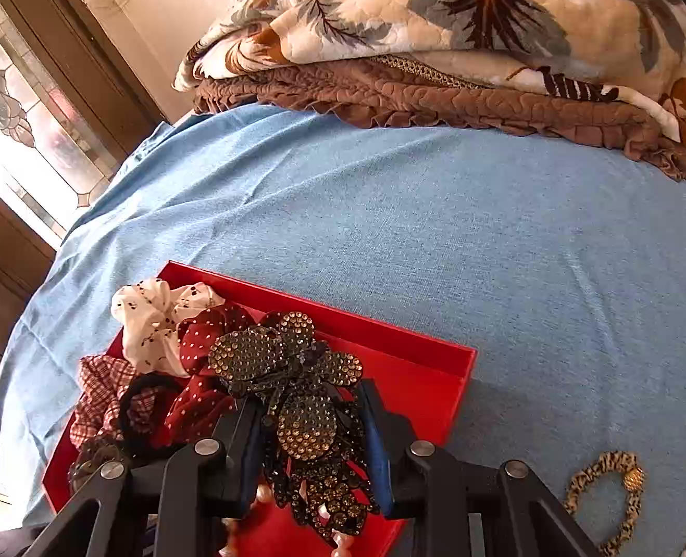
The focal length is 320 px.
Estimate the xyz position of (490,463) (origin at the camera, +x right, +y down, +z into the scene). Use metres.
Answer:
(0.076, 0.088, 0.126)

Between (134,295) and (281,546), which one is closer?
(281,546)

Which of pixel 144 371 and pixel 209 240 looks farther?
pixel 209 240

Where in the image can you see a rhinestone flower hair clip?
(306, 412)

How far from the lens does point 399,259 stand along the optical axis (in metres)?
0.21

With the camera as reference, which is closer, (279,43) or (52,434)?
(52,434)

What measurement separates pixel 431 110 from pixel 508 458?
321 millimetres

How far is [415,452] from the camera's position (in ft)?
0.23

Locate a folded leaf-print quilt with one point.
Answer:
(447, 22)

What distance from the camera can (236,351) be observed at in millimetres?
98

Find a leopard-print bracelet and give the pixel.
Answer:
(608, 495)

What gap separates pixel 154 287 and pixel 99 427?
114 mm

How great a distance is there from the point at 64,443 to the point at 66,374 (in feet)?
0.41

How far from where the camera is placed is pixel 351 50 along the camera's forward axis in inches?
10.89

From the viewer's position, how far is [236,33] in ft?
1.29

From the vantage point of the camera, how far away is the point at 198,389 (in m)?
0.15

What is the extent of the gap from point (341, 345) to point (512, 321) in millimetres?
102

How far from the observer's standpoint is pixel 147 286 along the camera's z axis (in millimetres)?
196

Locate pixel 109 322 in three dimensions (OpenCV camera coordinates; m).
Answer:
(-0.245, 0.043, 0.269)

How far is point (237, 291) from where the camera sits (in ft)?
0.66
